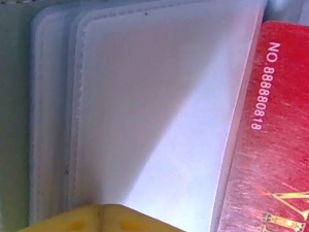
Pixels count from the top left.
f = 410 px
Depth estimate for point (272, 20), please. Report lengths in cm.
11.1 centimeters.
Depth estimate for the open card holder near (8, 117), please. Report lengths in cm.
7.4 centimeters.
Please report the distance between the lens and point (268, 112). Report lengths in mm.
119 millimeters.
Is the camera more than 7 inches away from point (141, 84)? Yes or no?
No.
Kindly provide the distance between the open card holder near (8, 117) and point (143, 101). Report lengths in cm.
2.9 centimeters.
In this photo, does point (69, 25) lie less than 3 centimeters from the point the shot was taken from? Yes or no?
No.
